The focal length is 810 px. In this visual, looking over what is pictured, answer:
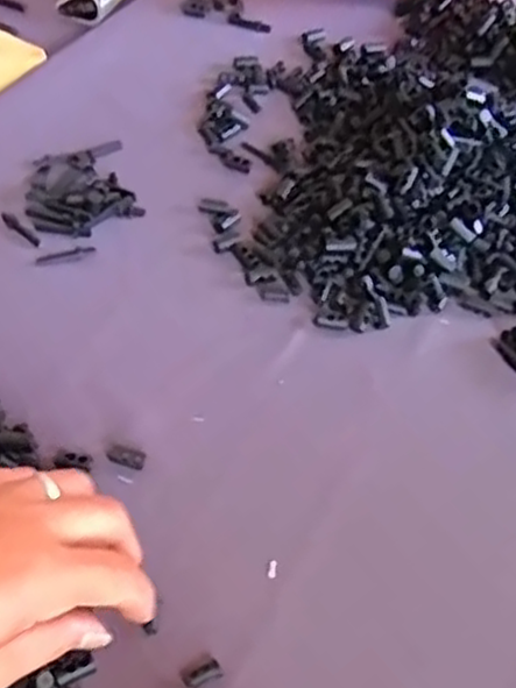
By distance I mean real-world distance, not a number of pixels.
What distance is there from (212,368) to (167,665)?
17.3 centimetres

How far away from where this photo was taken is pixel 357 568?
398 mm

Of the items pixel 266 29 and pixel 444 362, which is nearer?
pixel 444 362

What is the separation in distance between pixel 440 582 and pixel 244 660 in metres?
0.11

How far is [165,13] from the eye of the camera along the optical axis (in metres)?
0.67

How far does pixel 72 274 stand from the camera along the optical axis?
48.5 cm

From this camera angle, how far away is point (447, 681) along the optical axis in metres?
0.37

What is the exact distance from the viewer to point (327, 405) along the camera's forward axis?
1.513 ft

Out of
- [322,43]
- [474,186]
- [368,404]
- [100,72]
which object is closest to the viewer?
[368,404]

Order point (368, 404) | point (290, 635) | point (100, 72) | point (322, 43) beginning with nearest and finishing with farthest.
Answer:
point (290, 635) < point (368, 404) < point (100, 72) < point (322, 43)

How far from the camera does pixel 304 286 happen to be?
50.4cm

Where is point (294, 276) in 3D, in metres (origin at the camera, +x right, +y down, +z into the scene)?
(0.021, -0.041, 0.507)

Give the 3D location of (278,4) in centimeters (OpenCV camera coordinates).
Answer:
(1.5, -28.3, 70.6)

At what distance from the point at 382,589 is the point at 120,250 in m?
0.25

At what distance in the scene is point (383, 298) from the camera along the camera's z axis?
505 millimetres

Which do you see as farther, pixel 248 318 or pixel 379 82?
pixel 379 82

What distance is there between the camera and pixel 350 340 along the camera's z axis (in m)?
0.49

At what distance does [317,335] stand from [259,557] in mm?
148

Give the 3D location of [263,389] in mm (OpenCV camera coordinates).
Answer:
(3, 26, 461)

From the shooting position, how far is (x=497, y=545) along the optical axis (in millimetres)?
418

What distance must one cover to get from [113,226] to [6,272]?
7.5cm

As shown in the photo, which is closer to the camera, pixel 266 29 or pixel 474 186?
pixel 474 186

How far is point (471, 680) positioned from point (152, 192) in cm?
34.6
